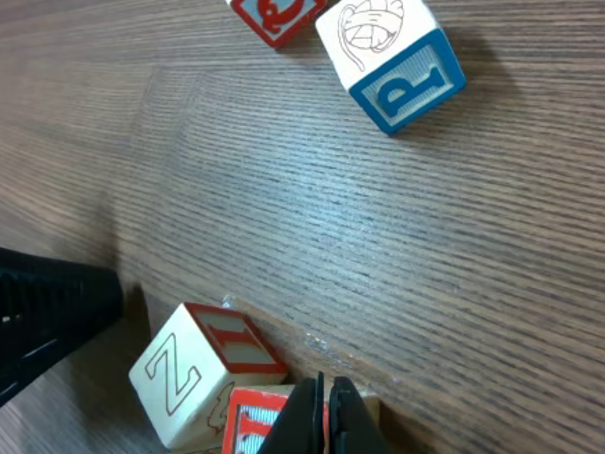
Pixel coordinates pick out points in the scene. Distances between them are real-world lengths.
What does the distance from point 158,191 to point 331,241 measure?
94 millimetres

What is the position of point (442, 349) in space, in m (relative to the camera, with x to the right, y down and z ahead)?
(0.038, 0.033, 0.119)

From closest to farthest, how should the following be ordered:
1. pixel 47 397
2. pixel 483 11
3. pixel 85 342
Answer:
1. pixel 483 11
2. pixel 85 342
3. pixel 47 397

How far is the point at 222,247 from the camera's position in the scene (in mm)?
173

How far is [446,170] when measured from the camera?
13.1 cm

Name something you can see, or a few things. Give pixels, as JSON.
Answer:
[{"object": "red-faced cube", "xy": [254, 435]}]

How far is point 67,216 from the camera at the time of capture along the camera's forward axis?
24.0cm

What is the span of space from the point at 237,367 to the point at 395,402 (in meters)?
0.045

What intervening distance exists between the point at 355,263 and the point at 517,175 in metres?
0.053

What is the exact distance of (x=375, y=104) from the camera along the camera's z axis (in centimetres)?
13.1

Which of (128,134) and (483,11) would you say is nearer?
(483,11)

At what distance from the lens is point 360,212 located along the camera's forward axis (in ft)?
0.473

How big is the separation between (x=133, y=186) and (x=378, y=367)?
0.480 feet

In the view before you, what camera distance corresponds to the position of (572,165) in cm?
11.3

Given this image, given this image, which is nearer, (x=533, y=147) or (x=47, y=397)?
(x=533, y=147)

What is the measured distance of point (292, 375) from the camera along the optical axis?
5.59 inches

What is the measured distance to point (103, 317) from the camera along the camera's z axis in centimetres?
18.5

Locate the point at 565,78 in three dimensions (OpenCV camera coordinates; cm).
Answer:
(7.2, -4.1, 12.0)
